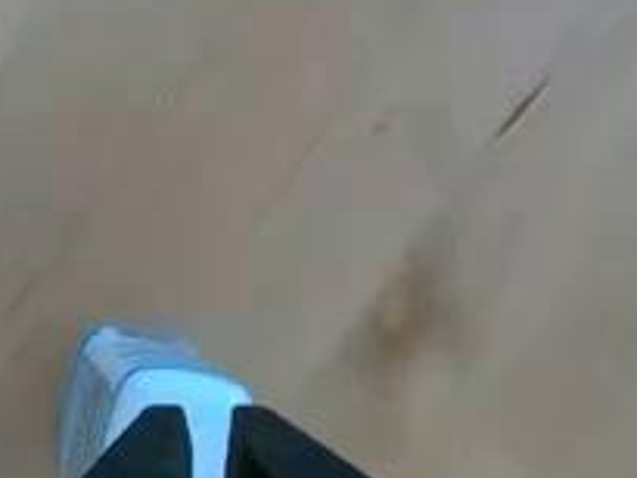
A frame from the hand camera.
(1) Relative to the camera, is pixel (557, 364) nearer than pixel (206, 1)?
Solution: Nope.
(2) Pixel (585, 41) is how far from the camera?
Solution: ~36.0cm.
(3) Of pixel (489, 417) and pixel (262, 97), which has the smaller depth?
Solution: Pixel (262, 97).
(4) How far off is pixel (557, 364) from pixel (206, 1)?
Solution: ~18.0cm.
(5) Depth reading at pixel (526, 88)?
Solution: ~35.2cm.
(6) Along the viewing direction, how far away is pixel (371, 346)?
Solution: ~34.1cm.
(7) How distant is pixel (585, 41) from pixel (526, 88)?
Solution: ~2.7cm.
